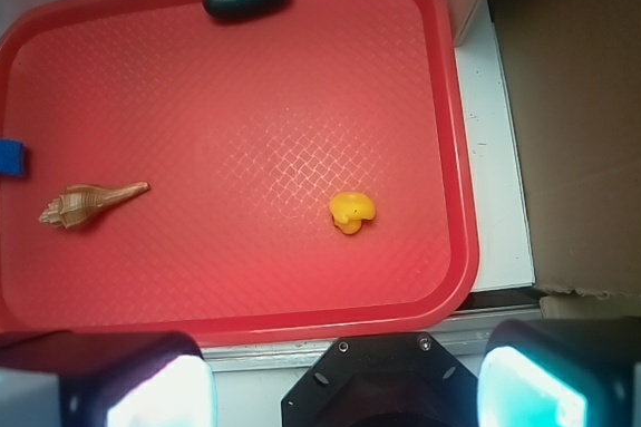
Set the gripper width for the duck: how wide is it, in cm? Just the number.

3.4

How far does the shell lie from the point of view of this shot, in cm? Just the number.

28.6

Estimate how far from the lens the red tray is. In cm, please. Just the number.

30.7

